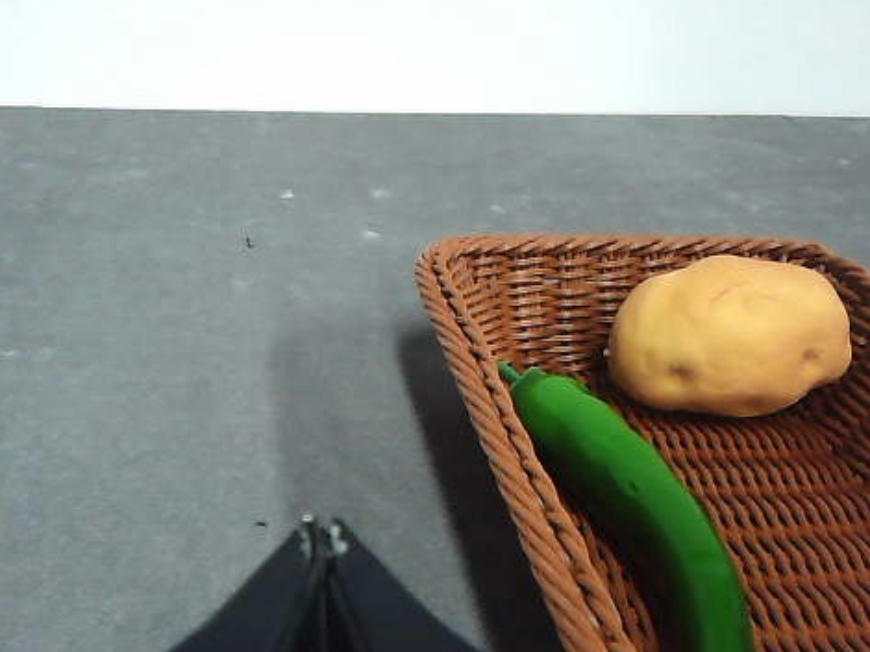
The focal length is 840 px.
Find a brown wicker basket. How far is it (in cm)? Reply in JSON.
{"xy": [796, 486], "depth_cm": 31.4}
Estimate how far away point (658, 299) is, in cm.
33.0
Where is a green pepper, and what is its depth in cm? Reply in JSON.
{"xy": [619, 478], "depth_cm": 27.2}
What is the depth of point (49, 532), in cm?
29.2
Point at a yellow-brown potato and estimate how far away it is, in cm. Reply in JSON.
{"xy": [726, 334], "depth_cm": 31.3}
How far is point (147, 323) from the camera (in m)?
0.42
